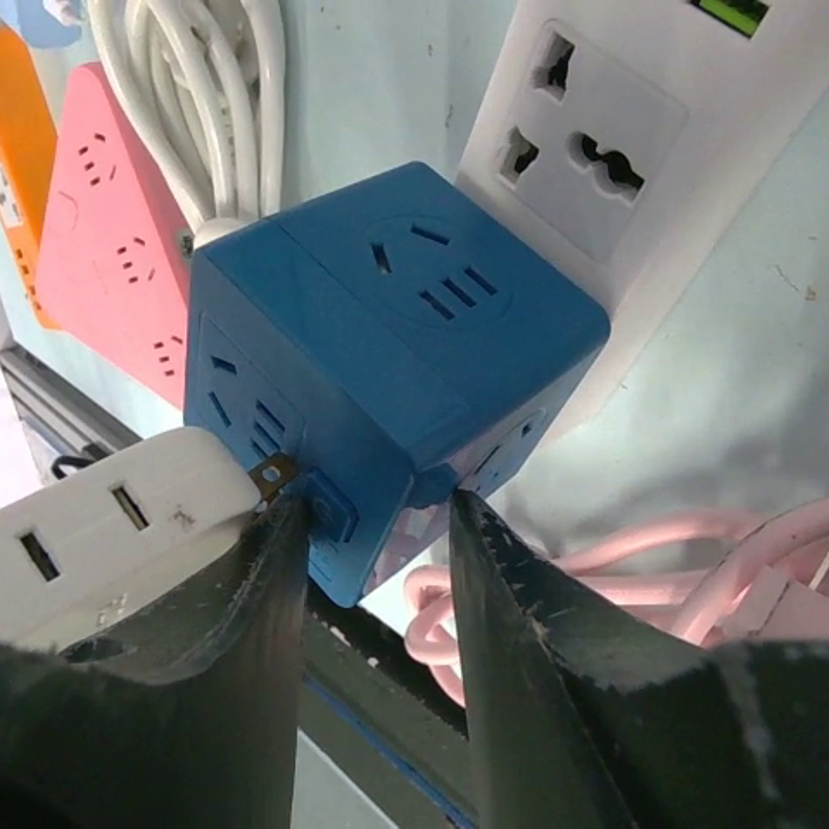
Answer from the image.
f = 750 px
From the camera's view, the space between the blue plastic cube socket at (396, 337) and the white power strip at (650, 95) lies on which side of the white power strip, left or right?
left
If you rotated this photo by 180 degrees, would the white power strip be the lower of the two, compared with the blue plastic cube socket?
yes
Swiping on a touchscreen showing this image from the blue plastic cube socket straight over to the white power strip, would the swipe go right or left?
right
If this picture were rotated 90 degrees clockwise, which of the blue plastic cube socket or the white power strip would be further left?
the blue plastic cube socket
